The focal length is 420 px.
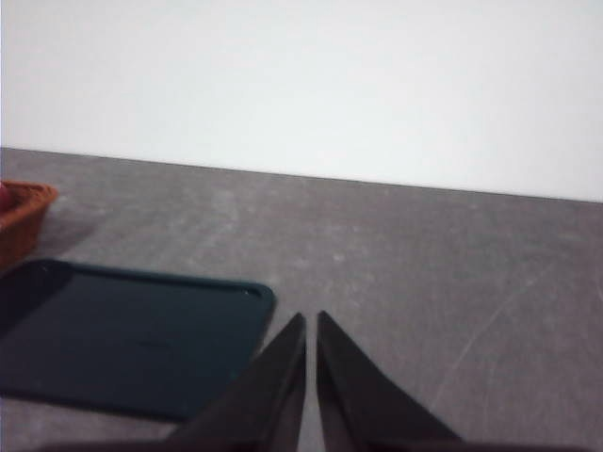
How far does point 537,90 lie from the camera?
61.9cm

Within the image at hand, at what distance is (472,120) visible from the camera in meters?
0.652

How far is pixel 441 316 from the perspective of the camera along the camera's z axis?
1.311 ft

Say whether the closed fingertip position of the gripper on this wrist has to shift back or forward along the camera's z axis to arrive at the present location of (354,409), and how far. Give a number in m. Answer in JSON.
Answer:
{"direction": "back", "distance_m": 0.048}

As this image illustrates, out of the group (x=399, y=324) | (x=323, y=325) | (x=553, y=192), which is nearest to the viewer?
(x=323, y=325)

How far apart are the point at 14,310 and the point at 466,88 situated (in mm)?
623

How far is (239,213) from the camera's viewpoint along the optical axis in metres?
0.592

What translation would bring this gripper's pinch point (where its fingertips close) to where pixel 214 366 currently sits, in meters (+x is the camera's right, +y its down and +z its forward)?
(-0.073, 0.079, 0.201)

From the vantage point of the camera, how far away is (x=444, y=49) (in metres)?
0.616

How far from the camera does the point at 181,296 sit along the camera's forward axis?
40.6 centimetres

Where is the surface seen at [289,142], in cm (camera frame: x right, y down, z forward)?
(-3.3, -14.0, 72.0)

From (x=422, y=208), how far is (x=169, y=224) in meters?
0.361

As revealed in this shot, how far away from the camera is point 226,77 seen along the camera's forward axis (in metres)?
0.687

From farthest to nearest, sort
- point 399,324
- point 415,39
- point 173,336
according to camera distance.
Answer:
point 415,39 → point 399,324 → point 173,336

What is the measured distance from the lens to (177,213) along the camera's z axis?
0.583m

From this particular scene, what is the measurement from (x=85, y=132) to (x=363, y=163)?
507 mm

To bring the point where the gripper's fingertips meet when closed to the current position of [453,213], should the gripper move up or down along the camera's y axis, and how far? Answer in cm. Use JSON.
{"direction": "up", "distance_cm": 4.7}

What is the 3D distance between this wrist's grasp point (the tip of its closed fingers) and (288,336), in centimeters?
1.9

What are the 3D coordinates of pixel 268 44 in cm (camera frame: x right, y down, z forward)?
(-6.3, -27.6, 65.3)

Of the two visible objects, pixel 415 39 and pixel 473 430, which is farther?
pixel 415 39

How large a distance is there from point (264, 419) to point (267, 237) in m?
0.460

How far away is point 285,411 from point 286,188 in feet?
1.994

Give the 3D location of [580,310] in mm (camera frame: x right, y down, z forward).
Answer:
(266, 84, 418)

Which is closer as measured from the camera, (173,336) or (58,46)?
(173,336)

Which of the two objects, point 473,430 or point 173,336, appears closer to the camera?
point 473,430

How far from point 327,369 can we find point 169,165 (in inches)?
28.89

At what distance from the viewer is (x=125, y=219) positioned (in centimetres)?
55.7
